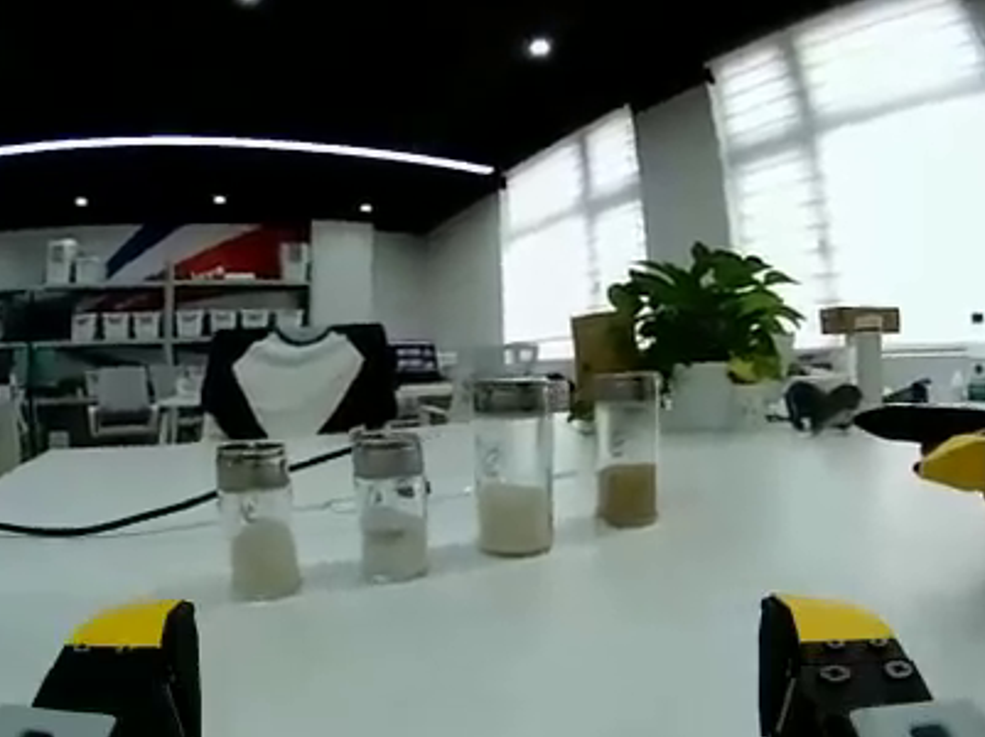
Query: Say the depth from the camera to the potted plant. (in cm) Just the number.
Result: 89.8
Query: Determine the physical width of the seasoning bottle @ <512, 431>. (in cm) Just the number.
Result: 5.0
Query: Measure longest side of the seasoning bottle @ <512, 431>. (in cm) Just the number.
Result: 11.9
